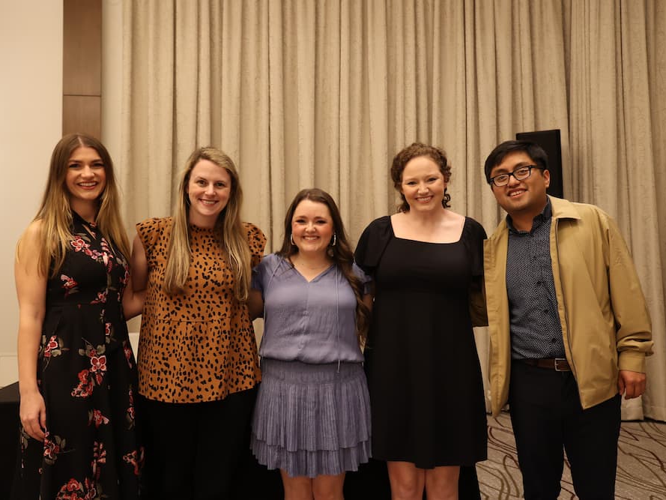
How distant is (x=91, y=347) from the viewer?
1606mm

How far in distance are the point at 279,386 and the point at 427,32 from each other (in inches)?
135

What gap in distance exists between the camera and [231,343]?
179cm

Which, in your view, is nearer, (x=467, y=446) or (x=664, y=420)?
(x=467, y=446)

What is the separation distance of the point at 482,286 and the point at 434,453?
26.6 inches

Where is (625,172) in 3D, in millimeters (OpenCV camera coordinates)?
(2423, -638, 3838)

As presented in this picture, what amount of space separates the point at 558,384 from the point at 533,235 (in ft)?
1.80

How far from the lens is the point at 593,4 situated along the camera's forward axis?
3801 millimetres

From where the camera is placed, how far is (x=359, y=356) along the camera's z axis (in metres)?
1.76

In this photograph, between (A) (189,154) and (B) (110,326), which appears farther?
(A) (189,154)

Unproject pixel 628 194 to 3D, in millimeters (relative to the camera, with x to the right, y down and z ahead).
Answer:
(2453, -461, 3855)

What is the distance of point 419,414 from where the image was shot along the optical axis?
1716 mm

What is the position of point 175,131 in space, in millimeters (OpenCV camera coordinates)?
(-1284, -966, 3814)

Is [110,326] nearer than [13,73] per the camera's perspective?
Yes

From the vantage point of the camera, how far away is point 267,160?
12.6 ft

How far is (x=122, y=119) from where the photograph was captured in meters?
3.72

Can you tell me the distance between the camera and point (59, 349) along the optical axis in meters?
1.57

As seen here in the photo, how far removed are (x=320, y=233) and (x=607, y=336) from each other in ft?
3.64

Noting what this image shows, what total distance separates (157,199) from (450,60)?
272 centimetres

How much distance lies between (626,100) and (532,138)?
0.94 m

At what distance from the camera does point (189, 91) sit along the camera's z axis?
3764 mm
